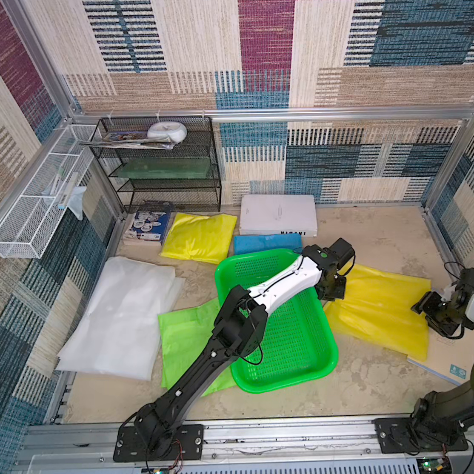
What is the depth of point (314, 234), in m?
1.122
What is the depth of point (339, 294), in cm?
88.7
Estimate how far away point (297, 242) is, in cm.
110.0
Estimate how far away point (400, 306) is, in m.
0.939
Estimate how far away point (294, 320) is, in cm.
92.9
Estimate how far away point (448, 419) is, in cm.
61.2
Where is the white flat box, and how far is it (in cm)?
(260, 214), 116.1 cm
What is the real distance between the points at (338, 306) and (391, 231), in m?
0.382
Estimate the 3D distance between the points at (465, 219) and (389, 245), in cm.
24.7
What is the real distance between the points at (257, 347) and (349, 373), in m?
0.322
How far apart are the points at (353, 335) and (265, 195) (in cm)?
59.4
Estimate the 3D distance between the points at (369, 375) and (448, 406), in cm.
26.3
